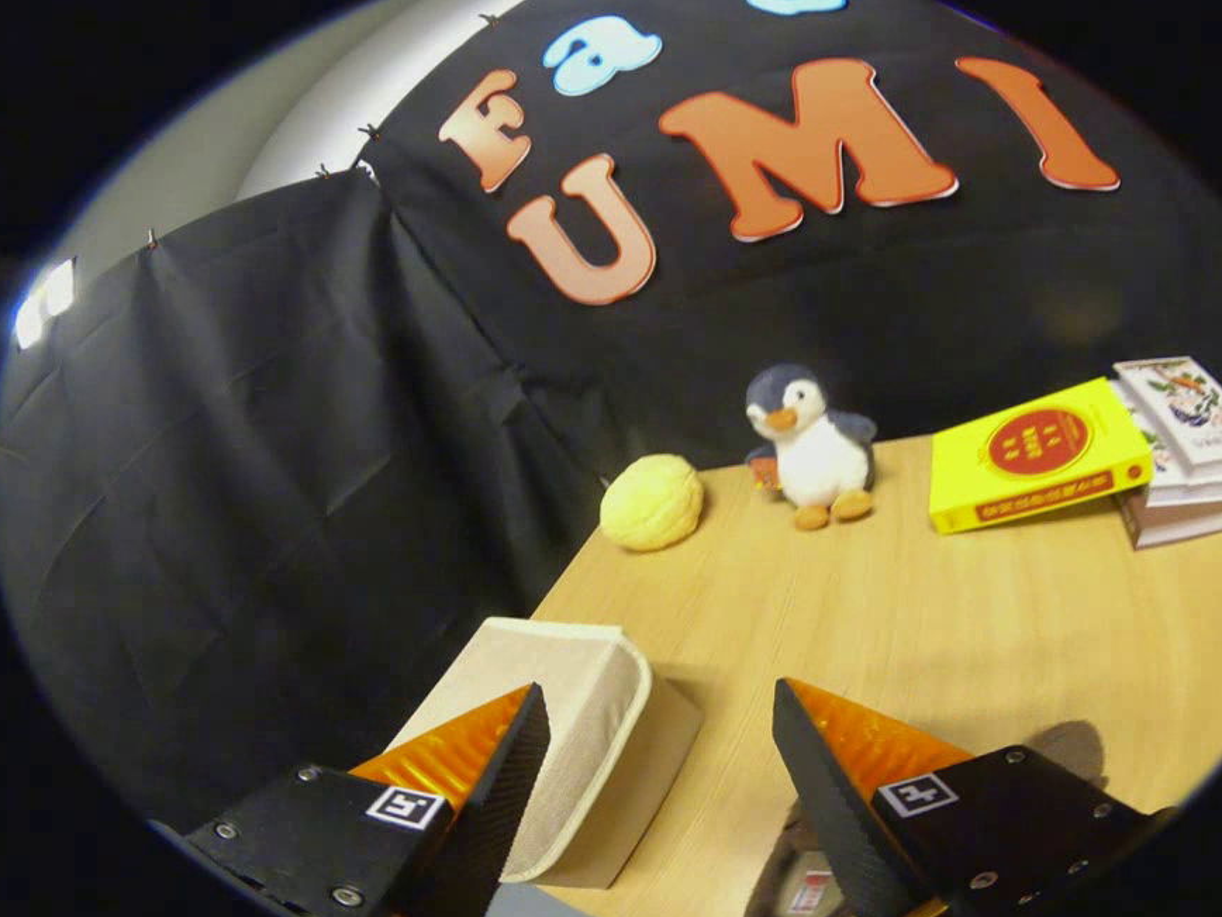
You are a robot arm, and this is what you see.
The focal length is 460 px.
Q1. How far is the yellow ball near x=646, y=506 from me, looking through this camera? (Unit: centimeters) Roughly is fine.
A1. 67

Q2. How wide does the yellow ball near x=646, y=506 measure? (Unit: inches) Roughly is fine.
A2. 6

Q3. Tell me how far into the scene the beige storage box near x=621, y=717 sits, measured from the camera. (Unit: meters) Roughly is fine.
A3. 0.30

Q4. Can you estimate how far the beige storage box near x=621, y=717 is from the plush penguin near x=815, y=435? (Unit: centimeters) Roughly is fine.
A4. 44

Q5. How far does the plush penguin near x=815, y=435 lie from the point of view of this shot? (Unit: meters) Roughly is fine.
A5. 0.55

